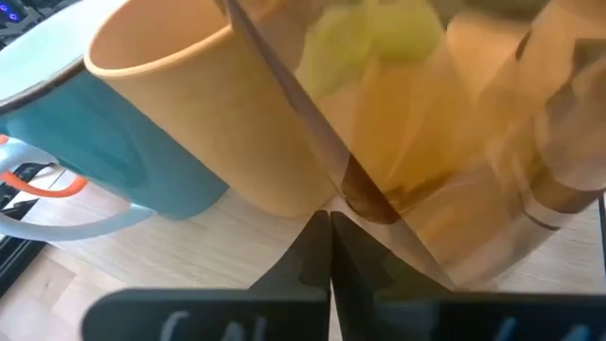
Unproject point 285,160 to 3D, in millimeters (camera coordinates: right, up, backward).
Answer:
(-8, 4, -144)

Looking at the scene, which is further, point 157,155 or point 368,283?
point 157,155

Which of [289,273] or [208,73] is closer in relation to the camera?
[289,273]

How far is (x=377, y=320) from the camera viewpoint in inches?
2.35

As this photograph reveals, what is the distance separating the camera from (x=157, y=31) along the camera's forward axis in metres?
0.152

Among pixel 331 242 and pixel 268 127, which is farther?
pixel 268 127

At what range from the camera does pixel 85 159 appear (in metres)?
0.161

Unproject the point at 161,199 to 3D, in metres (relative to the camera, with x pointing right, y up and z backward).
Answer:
(-0.094, -0.019, -0.203)

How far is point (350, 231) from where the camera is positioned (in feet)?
0.281

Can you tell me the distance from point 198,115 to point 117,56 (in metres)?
0.056

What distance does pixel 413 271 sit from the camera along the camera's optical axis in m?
0.065

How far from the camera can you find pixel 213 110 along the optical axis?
10.7cm

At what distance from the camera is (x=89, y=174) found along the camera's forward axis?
0.173m

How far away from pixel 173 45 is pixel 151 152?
5.9 centimetres

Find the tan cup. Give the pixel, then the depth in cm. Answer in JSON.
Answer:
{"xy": [218, 104], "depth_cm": 10.5}

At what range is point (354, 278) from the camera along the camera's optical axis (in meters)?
0.073

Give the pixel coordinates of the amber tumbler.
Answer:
(373, 210)

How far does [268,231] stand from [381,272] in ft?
0.451

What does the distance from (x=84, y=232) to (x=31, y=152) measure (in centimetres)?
7.1
